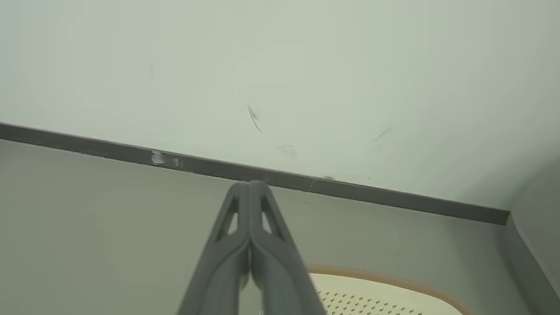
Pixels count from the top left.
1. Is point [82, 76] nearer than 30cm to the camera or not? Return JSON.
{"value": false}
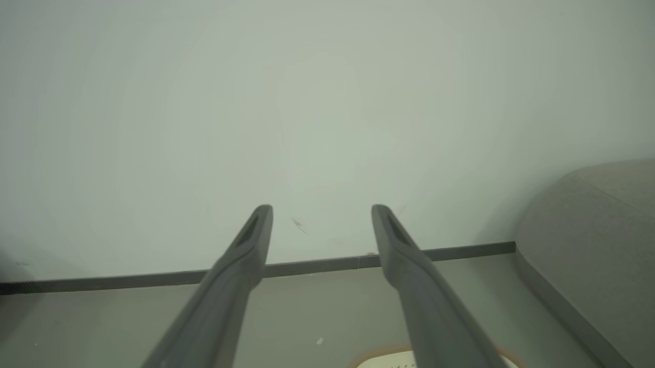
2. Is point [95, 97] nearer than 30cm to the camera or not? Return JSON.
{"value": false}
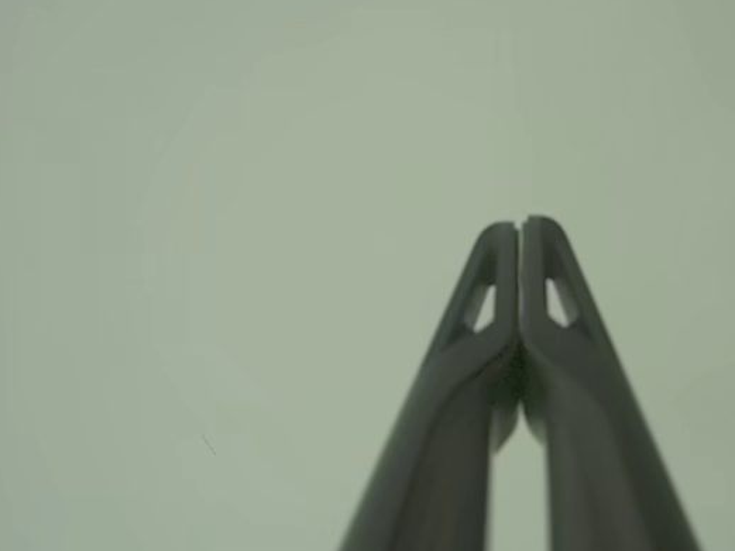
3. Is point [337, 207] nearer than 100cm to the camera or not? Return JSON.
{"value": true}
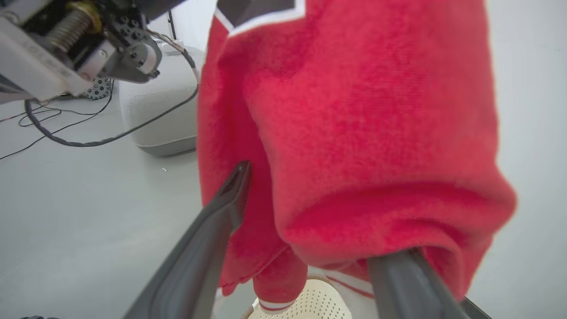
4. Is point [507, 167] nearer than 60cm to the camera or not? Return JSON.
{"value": true}
